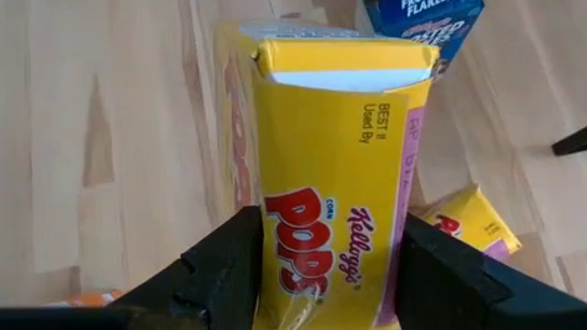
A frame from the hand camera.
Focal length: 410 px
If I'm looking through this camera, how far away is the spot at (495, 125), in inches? 14.0 inches, roughly.
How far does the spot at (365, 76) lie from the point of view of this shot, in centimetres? It's about 7.3 centimetres away.
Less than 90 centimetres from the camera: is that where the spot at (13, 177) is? Yes
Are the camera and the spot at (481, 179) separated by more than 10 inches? Yes
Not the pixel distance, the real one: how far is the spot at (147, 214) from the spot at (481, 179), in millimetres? Somewhere around 295 millimetres.
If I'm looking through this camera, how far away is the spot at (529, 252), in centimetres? 33.2 centimetres from the camera.
